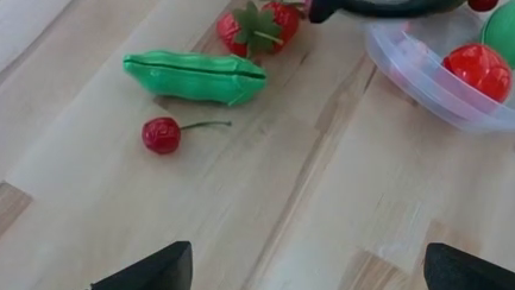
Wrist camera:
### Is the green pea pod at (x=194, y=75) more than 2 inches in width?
No

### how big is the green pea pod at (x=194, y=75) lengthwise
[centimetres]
Approx. 8.9 centimetres

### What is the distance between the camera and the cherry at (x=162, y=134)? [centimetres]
Approx. 24.6 centimetres

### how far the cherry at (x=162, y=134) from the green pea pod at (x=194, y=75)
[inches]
Approx. 1.8 inches

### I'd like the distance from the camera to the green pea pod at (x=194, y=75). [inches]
Approx. 10.0 inches

